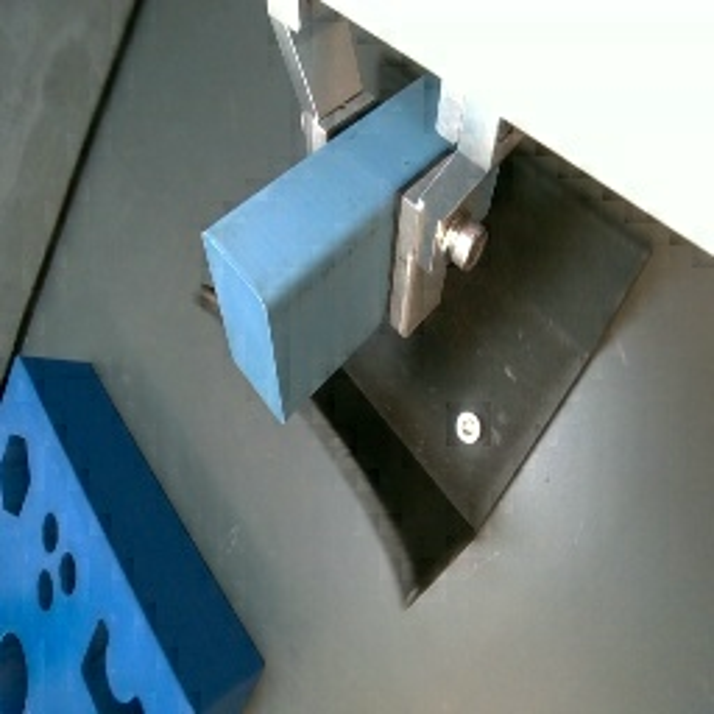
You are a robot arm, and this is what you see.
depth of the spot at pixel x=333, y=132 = 13.4 centimetres
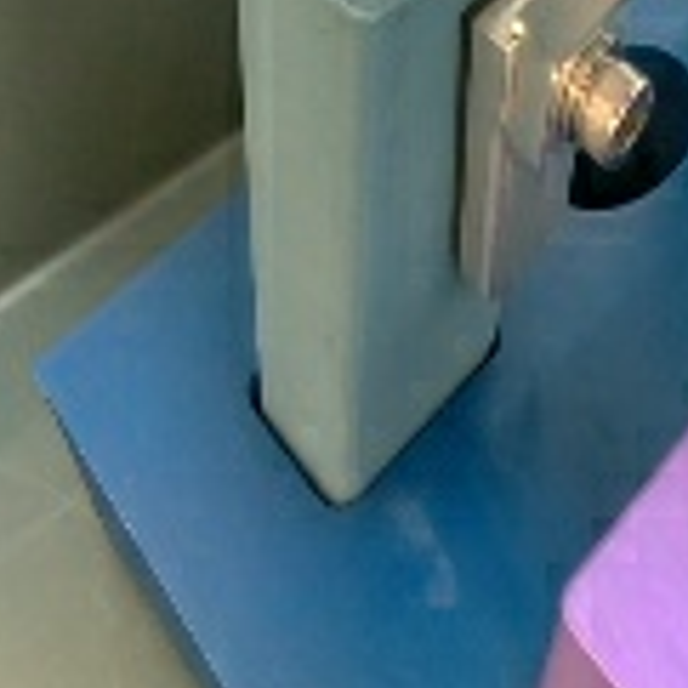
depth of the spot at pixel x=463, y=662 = 13.9 centimetres
